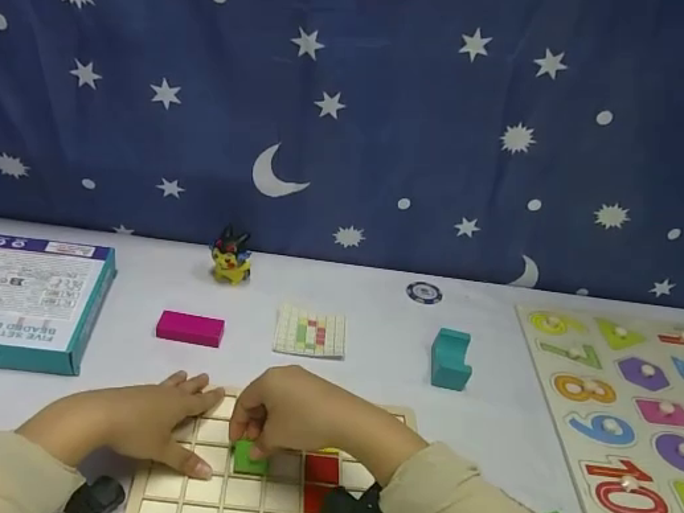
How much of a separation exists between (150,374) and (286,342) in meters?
0.138

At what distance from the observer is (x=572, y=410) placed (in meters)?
0.595

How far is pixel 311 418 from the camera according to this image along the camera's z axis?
0.401 m

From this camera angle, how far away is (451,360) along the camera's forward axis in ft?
2.012

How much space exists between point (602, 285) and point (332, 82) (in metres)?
0.427

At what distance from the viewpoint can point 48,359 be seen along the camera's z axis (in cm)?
49.8

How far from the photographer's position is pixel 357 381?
1.896ft

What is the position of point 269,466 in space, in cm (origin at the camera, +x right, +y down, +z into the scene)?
(-5.5, 18.0, 46.8)

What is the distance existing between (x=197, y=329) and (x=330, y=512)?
0.239m

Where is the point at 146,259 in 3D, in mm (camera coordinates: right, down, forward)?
(-213, 3, 677)

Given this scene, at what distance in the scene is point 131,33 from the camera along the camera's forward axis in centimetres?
55.8

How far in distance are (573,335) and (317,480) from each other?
0.362 meters

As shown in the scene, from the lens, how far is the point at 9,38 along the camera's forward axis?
55.0 cm

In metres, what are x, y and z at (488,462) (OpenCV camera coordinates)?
(0.122, 0.191, 0.523)

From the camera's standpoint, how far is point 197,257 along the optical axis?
0.697m

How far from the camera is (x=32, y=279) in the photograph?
0.560 meters

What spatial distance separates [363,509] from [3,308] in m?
0.358

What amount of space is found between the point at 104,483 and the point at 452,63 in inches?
19.47
